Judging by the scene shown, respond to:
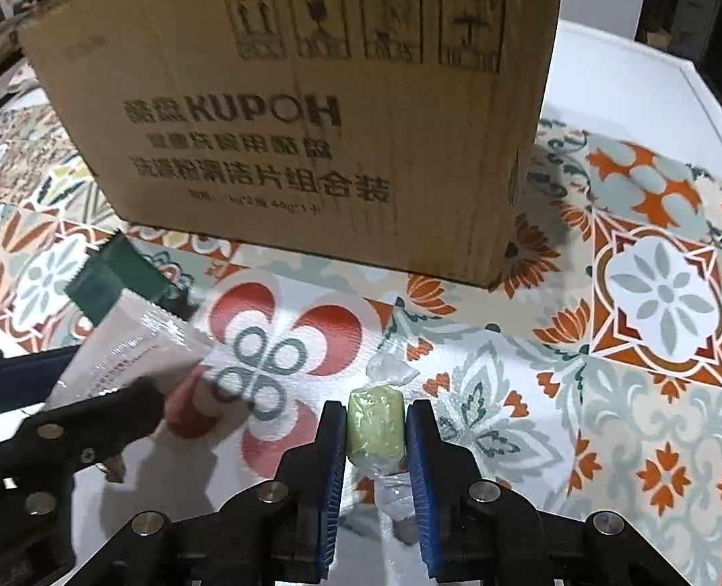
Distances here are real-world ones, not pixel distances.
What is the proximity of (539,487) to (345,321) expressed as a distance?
0.109 meters

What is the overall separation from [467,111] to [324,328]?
112 millimetres

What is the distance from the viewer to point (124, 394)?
0.367 feet

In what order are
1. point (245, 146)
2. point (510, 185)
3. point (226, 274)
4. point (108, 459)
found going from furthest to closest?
1. point (226, 274)
2. point (245, 146)
3. point (510, 185)
4. point (108, 459)

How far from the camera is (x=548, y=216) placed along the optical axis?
0.212m

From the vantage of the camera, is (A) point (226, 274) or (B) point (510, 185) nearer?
(B) point (510, 185)

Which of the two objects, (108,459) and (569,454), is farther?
(569,454)

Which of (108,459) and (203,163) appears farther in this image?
(203,163)

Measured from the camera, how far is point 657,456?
133 mm

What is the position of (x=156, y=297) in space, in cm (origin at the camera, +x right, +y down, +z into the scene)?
(-10.2, 0.2, 19.0)

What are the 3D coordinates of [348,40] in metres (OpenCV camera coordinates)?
(-0.004, -0.072, 0.103)

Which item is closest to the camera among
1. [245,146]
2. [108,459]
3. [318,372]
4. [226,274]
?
[108,459]

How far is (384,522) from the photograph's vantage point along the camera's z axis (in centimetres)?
13.6

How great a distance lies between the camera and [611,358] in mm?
162

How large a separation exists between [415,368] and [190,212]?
14.0 centimetres

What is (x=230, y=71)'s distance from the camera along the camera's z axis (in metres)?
0.123

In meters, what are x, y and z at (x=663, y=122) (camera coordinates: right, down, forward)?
(0.263, -0.153, 0.270)

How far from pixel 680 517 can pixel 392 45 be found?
206 millimetres

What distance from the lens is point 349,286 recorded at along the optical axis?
197 mm

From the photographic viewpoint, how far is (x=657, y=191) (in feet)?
0.721

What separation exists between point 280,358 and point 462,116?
4.84 inches

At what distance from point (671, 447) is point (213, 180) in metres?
0.238

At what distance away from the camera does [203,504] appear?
14.3 cm
